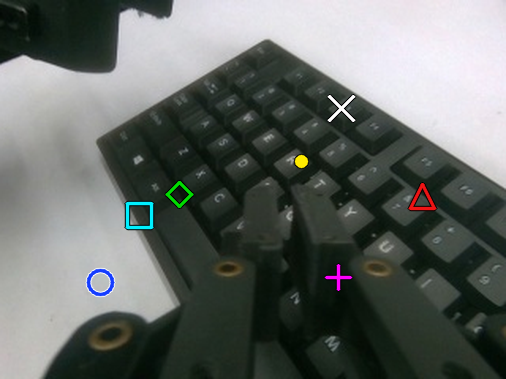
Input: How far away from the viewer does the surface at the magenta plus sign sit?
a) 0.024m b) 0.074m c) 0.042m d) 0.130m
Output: b
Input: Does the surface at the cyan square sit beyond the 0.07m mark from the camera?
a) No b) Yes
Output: b
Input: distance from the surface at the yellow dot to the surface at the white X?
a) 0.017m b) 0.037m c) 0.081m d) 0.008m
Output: b
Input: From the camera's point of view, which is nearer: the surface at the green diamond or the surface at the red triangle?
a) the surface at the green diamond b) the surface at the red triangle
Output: b
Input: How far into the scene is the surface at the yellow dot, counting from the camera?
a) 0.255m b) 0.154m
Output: b
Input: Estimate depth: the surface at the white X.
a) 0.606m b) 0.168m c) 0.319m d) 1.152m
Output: b
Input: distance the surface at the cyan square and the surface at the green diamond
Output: 0.021m.
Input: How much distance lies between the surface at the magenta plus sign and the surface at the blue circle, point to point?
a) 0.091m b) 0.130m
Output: b
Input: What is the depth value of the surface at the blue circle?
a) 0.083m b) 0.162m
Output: b
